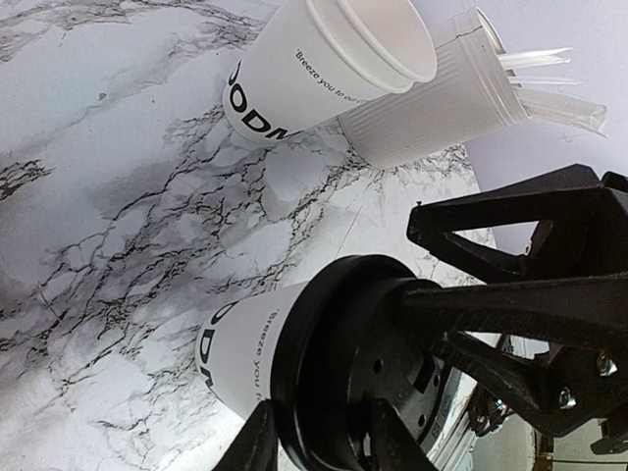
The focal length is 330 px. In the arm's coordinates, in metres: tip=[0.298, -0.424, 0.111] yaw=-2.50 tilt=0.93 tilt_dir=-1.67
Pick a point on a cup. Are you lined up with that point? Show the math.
Cup: pixel (328, 56)
Going straight down, the gripper lands at: (323, 414)
Gap right in the picture ≈ 0.013 m
Gap up in the picture ≈ 0.145 m
Picture right, in the arm's axes = (cos(yaw), sin(yaw)) = (cos(-2.50), sin(-2.50)) = (-0.801, -0.598)
Picture up, in the arm's axes = (-sin(yaw), cos(yaw)) = (0.598, -0.801)
Move = gap right * picture right + gap up * picture up = 0.013 * (-0.801, -0.598) + 0.145 * (0.598, -0.801) = (0.076, -0.124) m
Goal = tip + move = (0.298, -0.424) + (0.076, -0.124) = (0.374, -0.548) m
Length of the move = sqrt(0.076^2 + (-0.124)^2) = 0.145 m
Lined up (within 0.02 m)? 0.145 >= 0.02, so no
